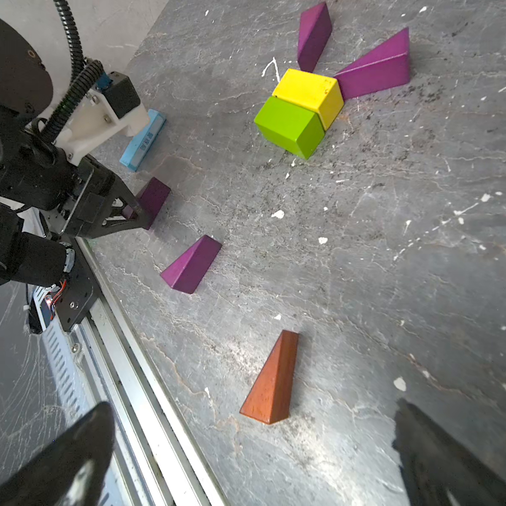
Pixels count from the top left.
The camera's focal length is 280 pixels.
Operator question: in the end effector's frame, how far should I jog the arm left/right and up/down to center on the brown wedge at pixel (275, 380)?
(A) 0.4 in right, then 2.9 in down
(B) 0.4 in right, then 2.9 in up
(A)

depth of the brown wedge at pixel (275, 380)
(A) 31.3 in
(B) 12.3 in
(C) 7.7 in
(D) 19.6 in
(C)

